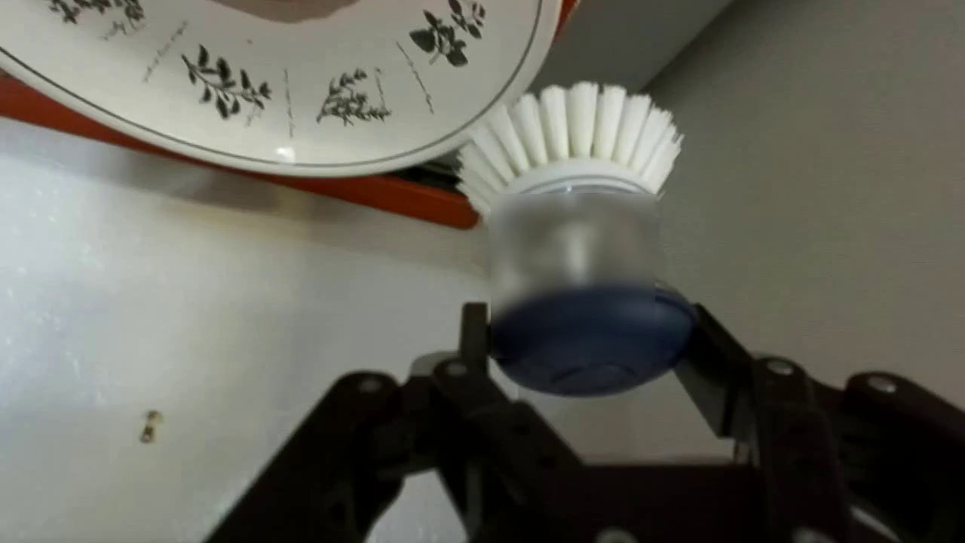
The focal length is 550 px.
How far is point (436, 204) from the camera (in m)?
0.531
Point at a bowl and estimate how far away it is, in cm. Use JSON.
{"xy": [302, 140], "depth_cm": 38.7}
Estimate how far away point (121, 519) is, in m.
0.381
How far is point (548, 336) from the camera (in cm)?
14.0
